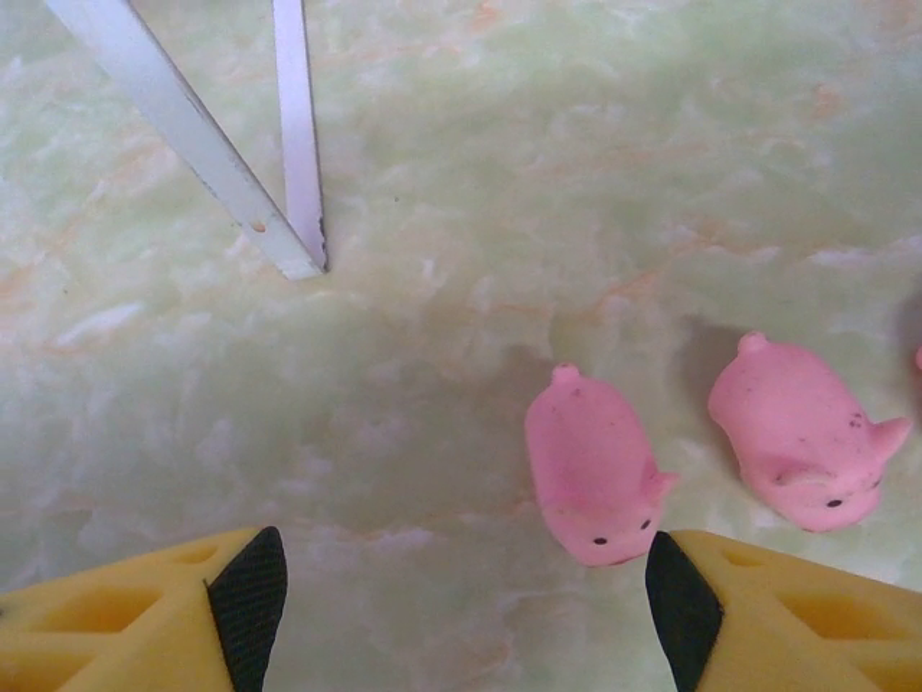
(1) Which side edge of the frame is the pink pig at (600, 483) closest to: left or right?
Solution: Right.
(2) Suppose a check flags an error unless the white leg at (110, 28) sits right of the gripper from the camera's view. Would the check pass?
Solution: No.
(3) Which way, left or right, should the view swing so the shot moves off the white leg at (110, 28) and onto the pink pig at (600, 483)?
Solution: Right.
